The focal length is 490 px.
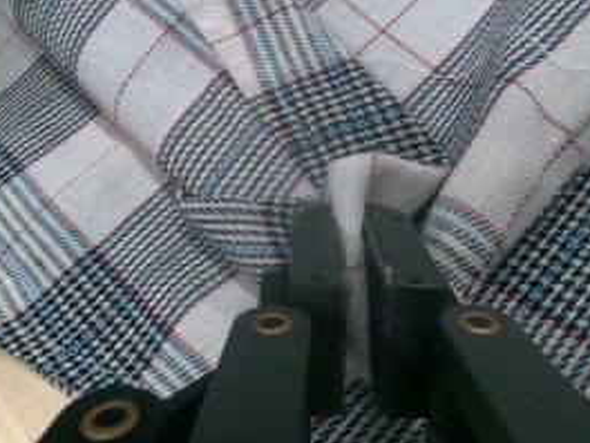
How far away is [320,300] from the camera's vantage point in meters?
0.077

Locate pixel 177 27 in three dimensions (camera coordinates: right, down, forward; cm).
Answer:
(-3.4, -5.5, 13.8)

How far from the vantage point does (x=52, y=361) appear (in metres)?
0.137

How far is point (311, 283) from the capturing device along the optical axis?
77 mm

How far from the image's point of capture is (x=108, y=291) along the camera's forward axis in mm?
144

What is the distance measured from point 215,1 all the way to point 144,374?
103 mm

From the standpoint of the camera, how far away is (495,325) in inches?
2.78

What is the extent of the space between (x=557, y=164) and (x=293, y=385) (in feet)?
0.241

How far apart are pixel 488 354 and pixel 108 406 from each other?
4.8 cm

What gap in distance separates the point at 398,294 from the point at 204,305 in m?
0.070

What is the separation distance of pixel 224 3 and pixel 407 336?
106 mm

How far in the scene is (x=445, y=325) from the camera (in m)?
0.070

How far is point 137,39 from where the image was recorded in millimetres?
140

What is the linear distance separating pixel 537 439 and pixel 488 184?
0.055 metres

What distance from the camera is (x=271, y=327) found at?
7.2 centimetres

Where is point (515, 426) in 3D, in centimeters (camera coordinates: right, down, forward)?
(2.3, 2.2, 5.2)

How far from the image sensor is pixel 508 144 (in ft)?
0.312

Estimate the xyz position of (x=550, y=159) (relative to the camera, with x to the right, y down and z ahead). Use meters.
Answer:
(0.051, -0.012, 0.096)
